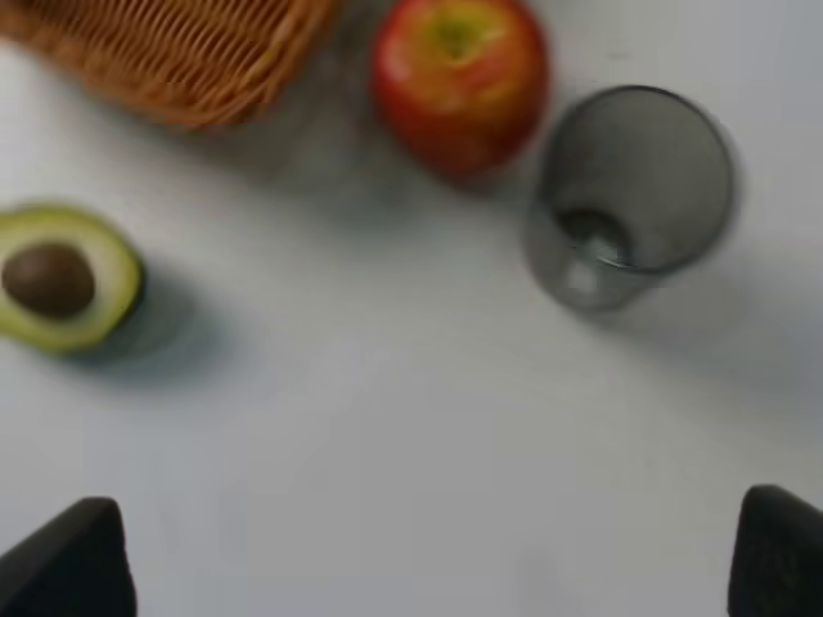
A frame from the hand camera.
After the cup and the apple trade places, the apple ends up on which side of where it started in the image, right or left?
right
Suppose a caption reads 'the cup appears on the right side of the apple'. Is the caption in error?
no
